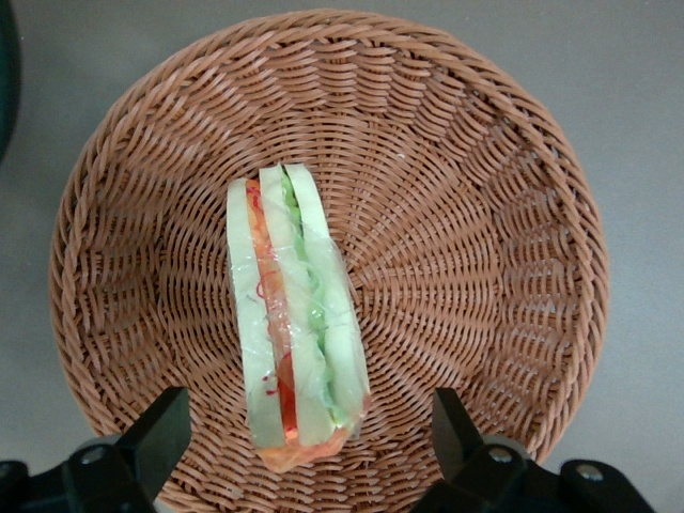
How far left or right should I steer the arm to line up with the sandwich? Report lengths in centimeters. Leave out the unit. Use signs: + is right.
-0.8

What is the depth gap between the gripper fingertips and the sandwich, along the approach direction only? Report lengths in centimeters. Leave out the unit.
1.4

